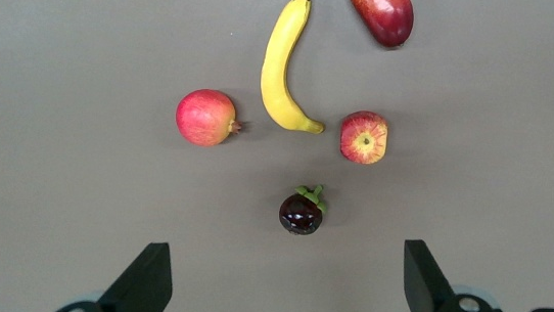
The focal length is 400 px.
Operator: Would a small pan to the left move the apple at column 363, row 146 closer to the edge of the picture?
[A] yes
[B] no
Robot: [A]
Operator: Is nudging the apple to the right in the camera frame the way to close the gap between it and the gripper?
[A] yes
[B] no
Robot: [B]
